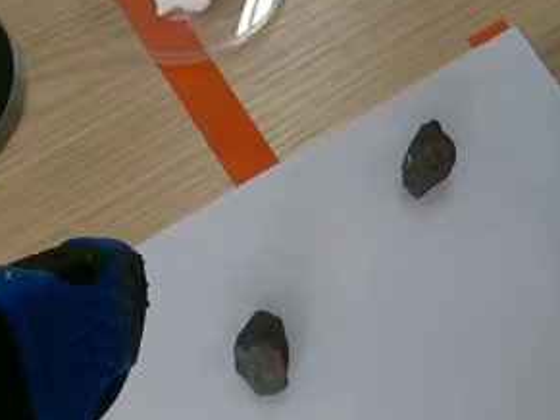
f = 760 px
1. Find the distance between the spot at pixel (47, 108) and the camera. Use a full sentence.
The range from the camera to the spot at pixel (47, 108) is 0.312 metres.
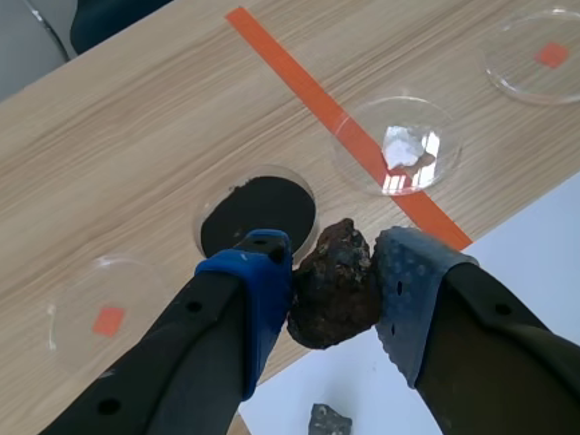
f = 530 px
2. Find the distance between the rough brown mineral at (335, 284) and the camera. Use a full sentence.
The range from the camera to the rough brown mineral at (335, 284) is 0.138 metres.
